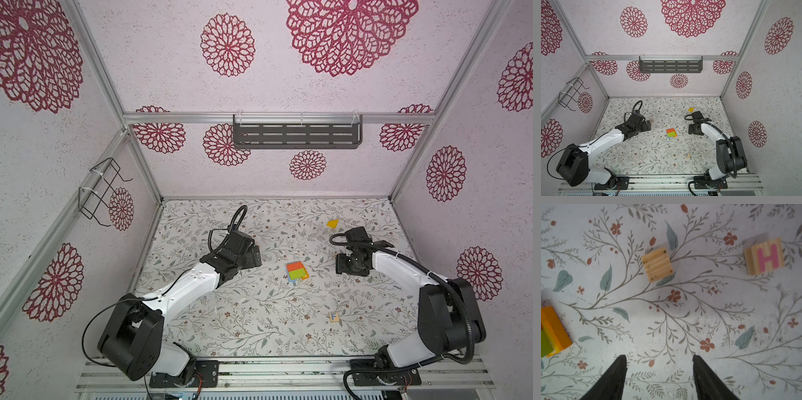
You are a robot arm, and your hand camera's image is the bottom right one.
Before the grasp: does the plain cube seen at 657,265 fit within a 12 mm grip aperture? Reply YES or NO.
NO
